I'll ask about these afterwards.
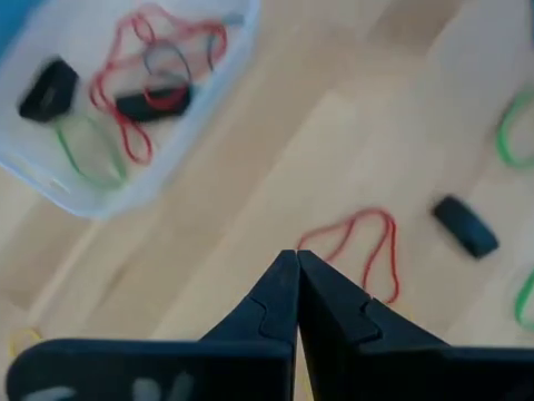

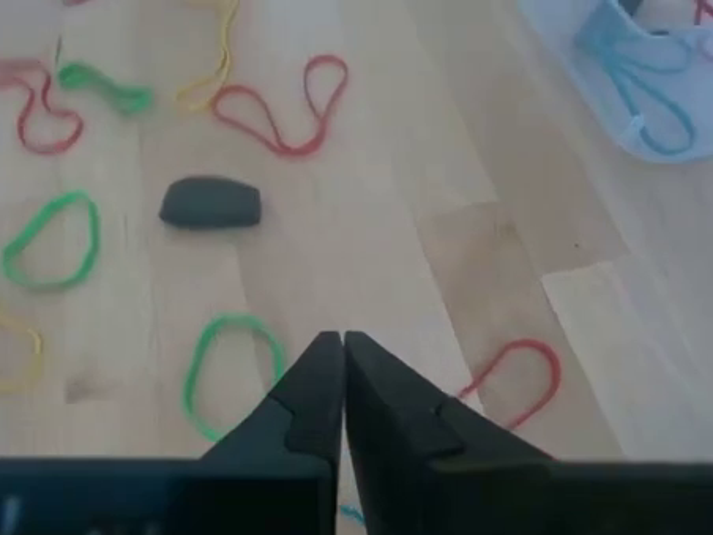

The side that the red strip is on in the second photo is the left.
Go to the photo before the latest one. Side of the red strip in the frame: right.
